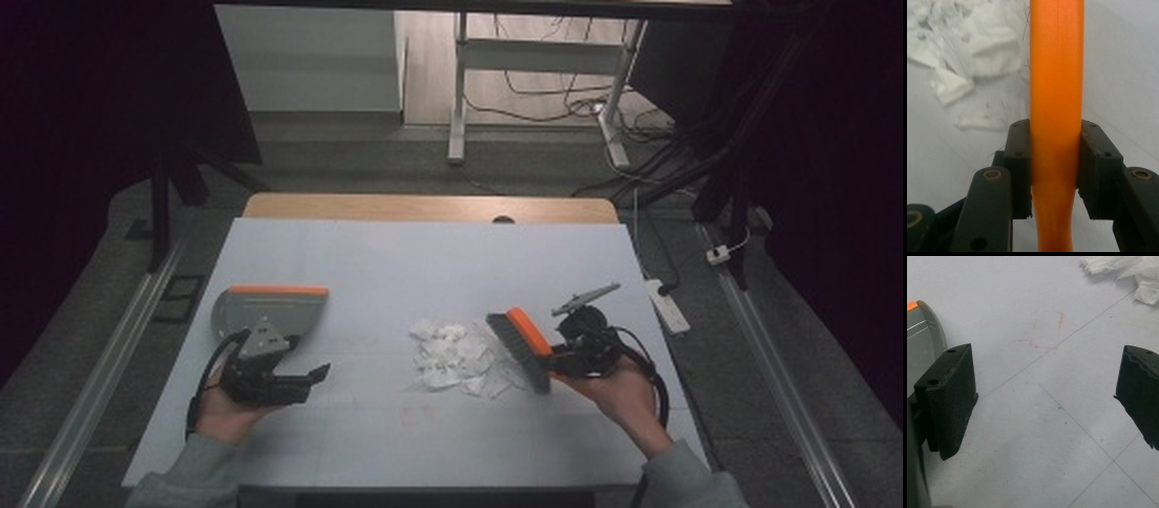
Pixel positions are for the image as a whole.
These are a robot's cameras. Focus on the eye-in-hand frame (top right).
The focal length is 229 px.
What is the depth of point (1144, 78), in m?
0.173
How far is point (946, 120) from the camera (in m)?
0.185
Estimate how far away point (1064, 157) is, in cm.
9.3
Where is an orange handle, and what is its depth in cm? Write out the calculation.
Pixel: (1055, 105)
Opposite edges: (1030, 126), (1080, 126)
Size in the image = 1080 - 1030 = 50 px
Physical size ≈ 2.0 cm
Distance = focal length * physical size / size in the image = 229 * 2.0 / 50 = 9.2 cm
